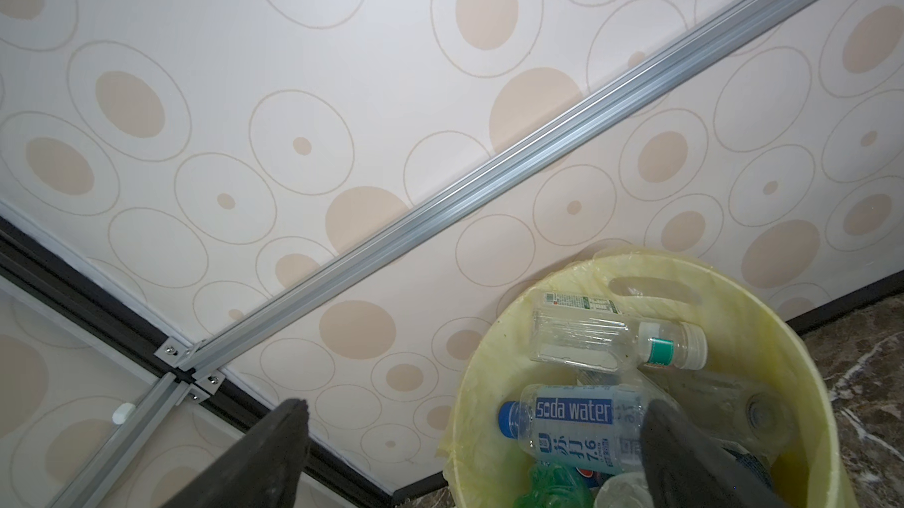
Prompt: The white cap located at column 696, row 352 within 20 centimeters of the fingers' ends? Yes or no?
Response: No

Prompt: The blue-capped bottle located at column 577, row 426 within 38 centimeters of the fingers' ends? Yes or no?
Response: Yes

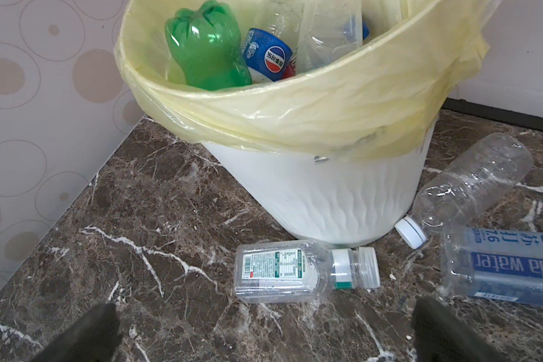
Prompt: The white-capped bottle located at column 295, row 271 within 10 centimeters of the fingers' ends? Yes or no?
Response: No

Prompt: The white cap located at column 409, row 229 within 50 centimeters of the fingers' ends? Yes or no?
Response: Yes

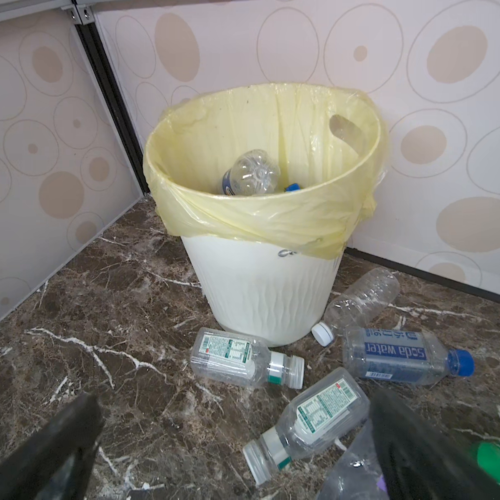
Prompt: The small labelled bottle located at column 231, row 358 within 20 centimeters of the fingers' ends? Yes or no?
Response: No

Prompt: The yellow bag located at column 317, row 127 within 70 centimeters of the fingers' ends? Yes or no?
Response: Yes

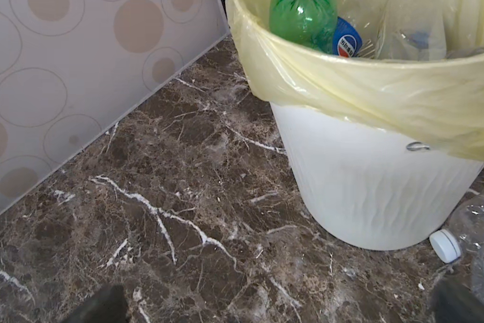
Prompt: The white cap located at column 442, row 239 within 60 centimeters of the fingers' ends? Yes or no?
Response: Yes

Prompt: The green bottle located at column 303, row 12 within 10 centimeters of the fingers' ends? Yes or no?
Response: No

